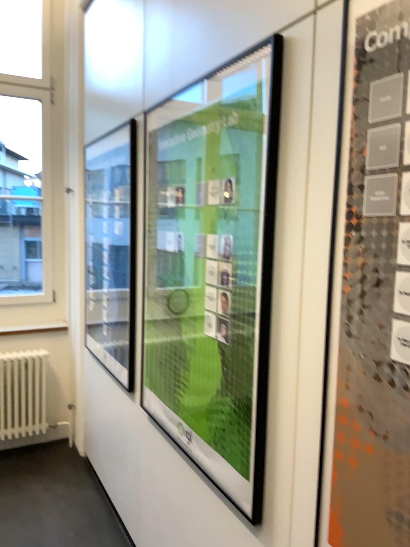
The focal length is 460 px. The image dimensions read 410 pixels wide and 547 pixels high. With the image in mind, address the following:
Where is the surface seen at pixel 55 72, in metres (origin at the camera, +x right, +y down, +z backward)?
(-1.09, -1.43, -3.36)

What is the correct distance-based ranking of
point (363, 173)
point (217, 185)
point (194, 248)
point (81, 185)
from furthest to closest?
point (81, 185) > point (194, 248) > point (217, 185) > point (363, 173)

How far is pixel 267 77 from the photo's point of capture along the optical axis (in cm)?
117

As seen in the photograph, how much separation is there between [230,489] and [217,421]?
0.65 feet

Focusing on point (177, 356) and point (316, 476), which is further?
point (177, 356)

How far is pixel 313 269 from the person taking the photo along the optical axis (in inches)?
41.6

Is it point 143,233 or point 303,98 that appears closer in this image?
point 303,98

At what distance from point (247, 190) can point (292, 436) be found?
2.12 ft

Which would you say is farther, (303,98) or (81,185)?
(81,185)

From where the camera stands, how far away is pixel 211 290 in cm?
143

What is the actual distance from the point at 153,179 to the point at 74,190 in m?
1.10

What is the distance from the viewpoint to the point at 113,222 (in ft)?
7.81

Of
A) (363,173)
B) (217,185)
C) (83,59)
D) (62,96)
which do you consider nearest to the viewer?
(363,173)

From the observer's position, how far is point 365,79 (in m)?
0.89

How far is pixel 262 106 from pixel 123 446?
185 centimetres

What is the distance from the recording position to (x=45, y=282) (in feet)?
11.7

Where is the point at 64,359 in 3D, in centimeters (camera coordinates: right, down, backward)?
(-106, 70, -348)

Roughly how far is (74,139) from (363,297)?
2.39 metres

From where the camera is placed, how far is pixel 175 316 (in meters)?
1.70

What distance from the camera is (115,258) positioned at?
7.74 feet

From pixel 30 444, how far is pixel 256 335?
2.77 metres

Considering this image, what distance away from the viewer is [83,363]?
3053 mm

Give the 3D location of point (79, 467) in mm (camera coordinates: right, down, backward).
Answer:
(-834, 1335, -3053)
